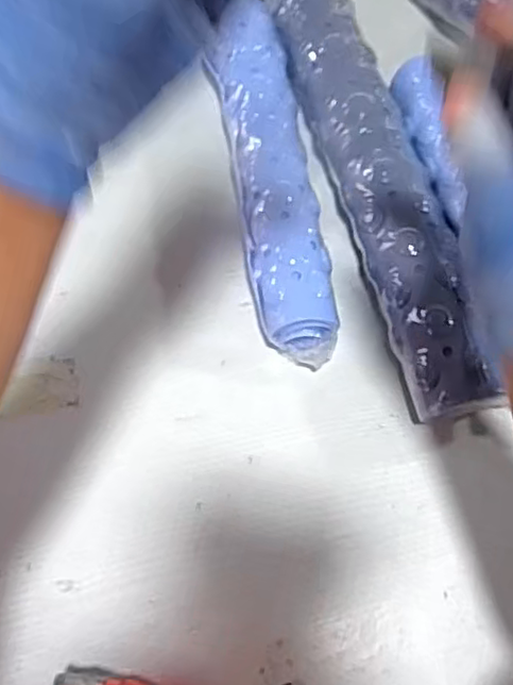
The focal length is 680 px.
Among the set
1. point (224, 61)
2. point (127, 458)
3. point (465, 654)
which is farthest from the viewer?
point (224, 61)

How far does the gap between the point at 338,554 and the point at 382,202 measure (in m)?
0.291

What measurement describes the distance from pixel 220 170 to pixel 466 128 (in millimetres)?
386

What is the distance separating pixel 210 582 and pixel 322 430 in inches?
5.85

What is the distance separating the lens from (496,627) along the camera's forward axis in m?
0.532

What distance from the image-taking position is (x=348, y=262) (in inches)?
24.88

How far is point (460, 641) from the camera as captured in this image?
527 mm

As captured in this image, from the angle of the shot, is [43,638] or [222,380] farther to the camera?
[222,380]

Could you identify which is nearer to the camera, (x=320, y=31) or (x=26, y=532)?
(x=26, y=532)

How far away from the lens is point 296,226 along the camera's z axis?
577 mm

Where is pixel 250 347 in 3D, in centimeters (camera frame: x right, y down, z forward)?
(-0.5, 0.3, 61.7)

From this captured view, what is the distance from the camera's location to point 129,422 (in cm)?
59.9

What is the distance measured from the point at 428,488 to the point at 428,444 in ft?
0.119

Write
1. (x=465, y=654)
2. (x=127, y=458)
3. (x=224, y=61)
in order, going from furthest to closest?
(x=224, y=61) > (x=127, y=458) > (x=465, y=654)

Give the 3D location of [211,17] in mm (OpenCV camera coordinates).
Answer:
(-15, -110, 225)

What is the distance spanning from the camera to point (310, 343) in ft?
1.896

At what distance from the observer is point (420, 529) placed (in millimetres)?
553

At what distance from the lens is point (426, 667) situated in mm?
522

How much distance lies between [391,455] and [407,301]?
13.0 cm

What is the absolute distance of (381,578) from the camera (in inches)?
21.34

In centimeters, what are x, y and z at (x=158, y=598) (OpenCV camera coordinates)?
(-7.4, 19.5, 55.0)

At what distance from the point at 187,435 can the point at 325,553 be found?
14.9 centimetres
